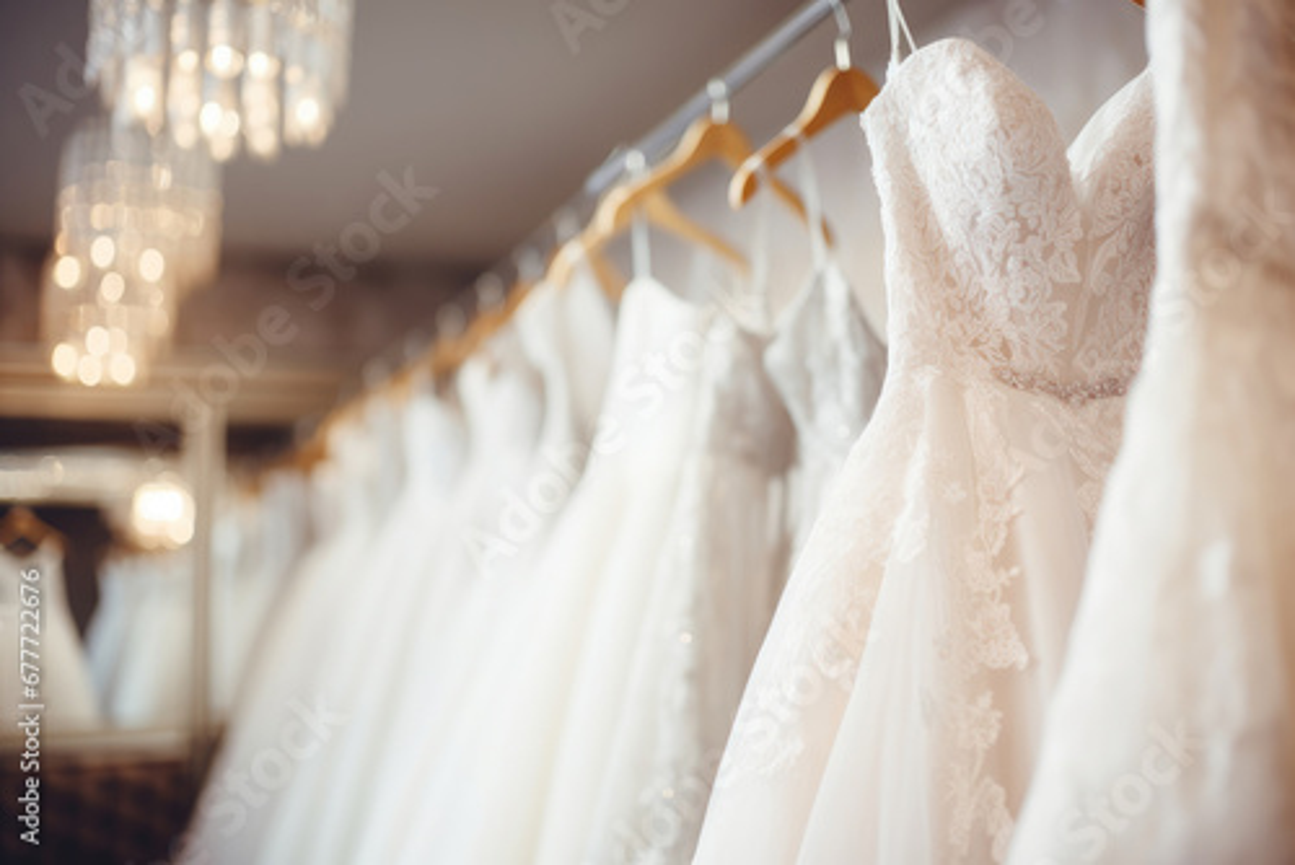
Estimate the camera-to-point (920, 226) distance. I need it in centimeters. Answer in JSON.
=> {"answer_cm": 181}
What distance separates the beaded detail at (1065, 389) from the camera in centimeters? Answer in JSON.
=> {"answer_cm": 179}
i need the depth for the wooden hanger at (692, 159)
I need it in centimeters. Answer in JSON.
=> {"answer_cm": 238}
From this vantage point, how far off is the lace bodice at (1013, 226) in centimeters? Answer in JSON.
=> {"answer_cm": 175}
